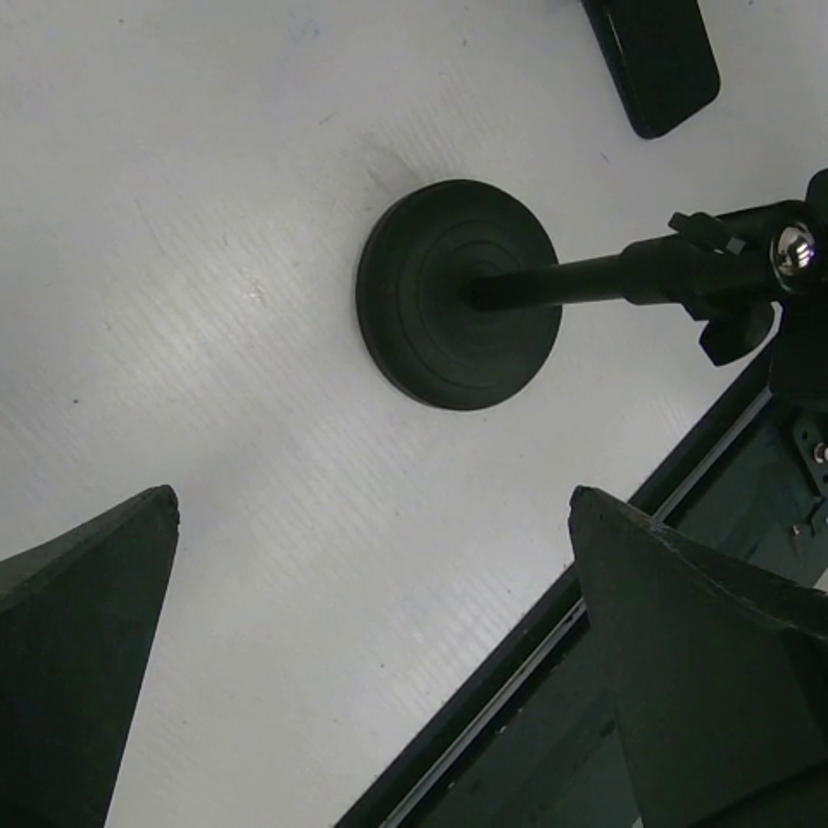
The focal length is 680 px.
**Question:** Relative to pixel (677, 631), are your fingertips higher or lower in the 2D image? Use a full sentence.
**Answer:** In the 2D image, the fingertips appear higher than pixel (677, 631).

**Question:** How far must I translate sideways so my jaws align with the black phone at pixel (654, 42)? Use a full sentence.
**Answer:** The lateral shift required before the jaws line up with the black phone at pixel (654, 42) is 154 millimeters to the right.

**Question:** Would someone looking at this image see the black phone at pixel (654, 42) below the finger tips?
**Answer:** No.

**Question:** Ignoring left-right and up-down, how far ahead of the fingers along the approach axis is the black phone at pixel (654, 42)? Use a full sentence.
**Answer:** Projected onto the approach axis, the distance from the fingertips to the black phone at pixel (654, 42) comes to 319 millimeters.

